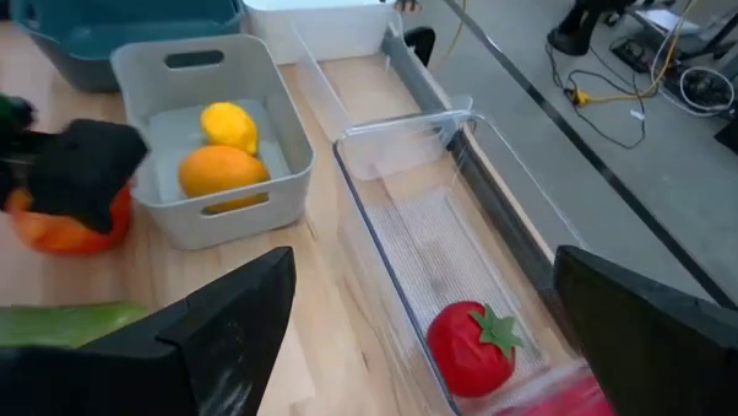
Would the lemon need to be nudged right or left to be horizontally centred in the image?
right
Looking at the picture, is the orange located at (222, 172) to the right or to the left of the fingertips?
left
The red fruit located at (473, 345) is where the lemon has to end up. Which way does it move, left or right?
right
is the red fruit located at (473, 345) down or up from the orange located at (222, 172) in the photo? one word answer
down
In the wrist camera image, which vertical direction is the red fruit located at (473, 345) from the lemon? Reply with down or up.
down
